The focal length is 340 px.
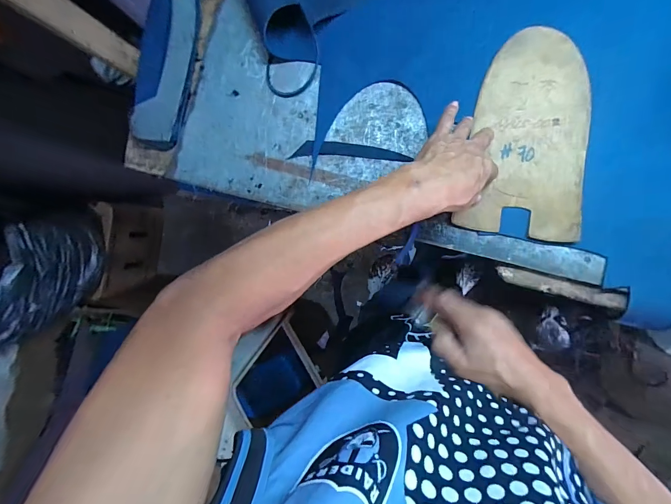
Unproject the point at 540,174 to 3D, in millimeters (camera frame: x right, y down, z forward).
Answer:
(260, -98, 413)

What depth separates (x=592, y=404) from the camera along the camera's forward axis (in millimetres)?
1231

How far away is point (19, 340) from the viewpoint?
1.067 metres

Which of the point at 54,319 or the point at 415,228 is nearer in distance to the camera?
the point at 415,228

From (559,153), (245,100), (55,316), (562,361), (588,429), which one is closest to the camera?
(588,429)

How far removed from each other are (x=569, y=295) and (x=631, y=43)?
1.073 feet

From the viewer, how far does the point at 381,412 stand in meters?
0.264

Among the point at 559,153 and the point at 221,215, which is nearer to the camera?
the point at 559,153

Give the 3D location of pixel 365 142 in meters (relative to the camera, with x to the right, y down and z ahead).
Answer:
(0.042, -0.147, 0.450)

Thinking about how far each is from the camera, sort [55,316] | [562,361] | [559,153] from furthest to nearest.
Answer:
[562,361]
[55,316]
[559,153]

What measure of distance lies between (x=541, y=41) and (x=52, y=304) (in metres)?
1.343

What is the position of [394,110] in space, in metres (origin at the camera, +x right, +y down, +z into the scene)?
(0.080, -0.189, 0.444)

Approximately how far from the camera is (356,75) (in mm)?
457

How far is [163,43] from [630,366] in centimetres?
165.2

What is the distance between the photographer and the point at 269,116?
1.517 feet

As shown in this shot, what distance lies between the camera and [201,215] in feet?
4.716

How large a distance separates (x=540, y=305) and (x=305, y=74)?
117.5 centimetres

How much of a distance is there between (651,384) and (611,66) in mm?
1314

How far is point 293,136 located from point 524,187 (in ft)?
1.015

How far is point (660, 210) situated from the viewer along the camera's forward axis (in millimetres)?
389

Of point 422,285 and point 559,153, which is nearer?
point 559,153

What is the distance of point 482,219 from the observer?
424 millimetres

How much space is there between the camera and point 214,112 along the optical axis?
0.473 meters
